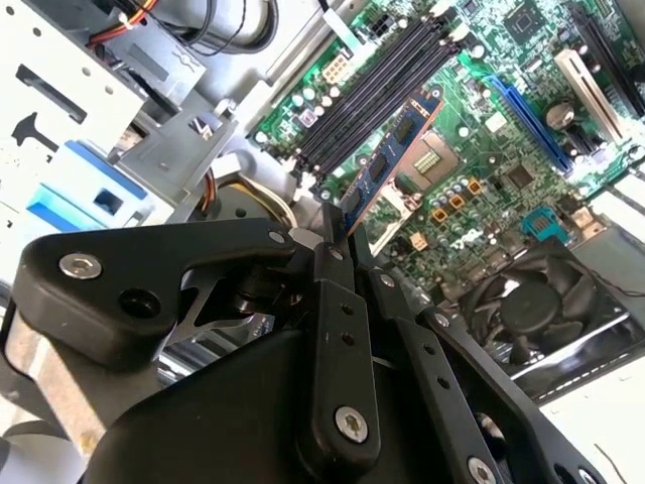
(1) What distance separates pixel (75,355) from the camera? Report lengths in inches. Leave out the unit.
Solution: 2.6
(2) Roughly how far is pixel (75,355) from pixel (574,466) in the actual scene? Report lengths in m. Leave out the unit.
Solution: 0.095
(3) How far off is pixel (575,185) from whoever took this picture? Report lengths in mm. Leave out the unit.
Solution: 338
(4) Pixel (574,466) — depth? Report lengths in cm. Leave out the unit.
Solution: 7.7
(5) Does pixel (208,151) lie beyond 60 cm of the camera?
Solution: no
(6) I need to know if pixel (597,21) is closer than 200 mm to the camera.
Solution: no
